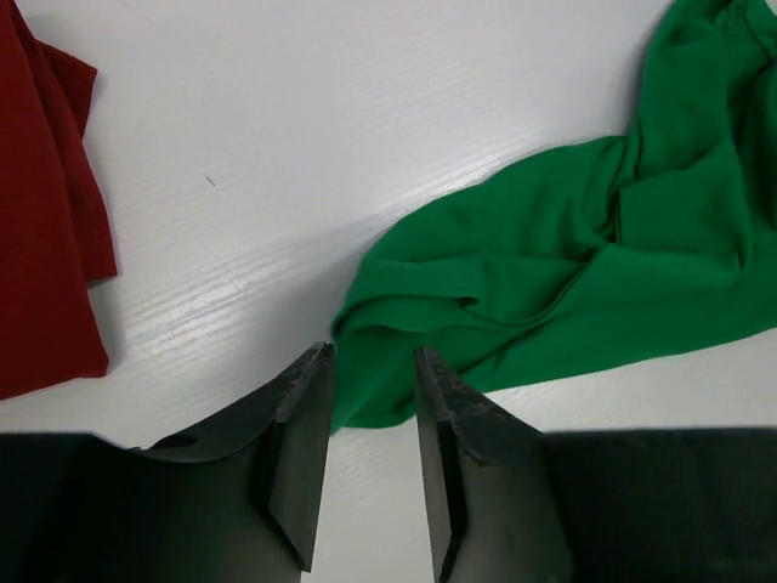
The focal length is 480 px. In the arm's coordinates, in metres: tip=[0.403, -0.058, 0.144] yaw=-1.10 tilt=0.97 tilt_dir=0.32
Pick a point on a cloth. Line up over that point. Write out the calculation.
Cloth: at (55, 233)
Spot straight below the gripper: (373, 350)
Gap right in the picture ≈ -0.129 m
Gap up in the picture ≈ 0.050 m
Picture right, in the arm's axes = (cos(yaw), sin(yaw)) = (cos(-1.10), sin(-1.10)) = (0.454, -0.891)
Picture up, in the arm's axes = (-sin(yaw), cos(yaw)) = (0.891, 0.454)
Move = gap right × picture right + gap up × picture up = -0.129 × (0.454, -0.891) + 0.050 × (0.891, 0.454) = (-0.014, 0.138) m
Target = tip + move = (0.403, -0.058) + (-0.014, 0.138) = (0.389, 0.080) m
Length of the move = √((-0.014)² + 0.138²) = 0.139 m
Lined up before moving (within 0.02 m)? 0.139 ≥ 0.02, so no
